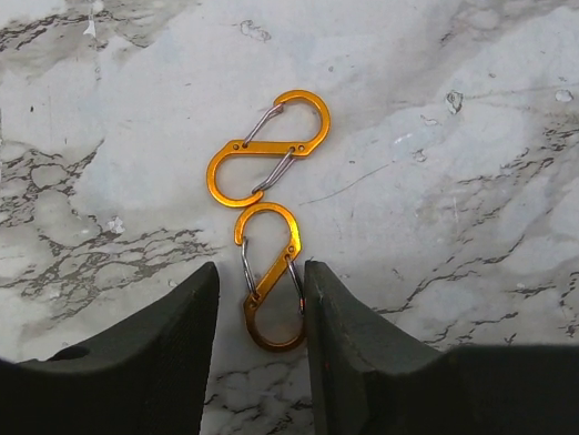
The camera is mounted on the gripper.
<question>What's the distance to the spot at pixel (x=530, y=1) from the camera position? Use cm.</question>
<answer>About 17 centimetres</answer>
<question>What's the distance to the spot at pixel (x=68, y=114) from the camera position? Use cm.</question>
<answer>About 16 centimetres</answer>
<question>What's the distance to the spot at pixel (x=535, y=18) from the camera position? Use cm.</question>
<answer>About 17 centimetres</answer>
<question>What's the distance to the spot at pixel (x=425, y=267) from the camera position? Use cm.</question>
<answer>About 15 centimetres</answer>
<question>What's the distance to the spot at pixel (x=184, y=153) from the camera position? Use cm.</question>
<answer>About 16 centimetres</answer>
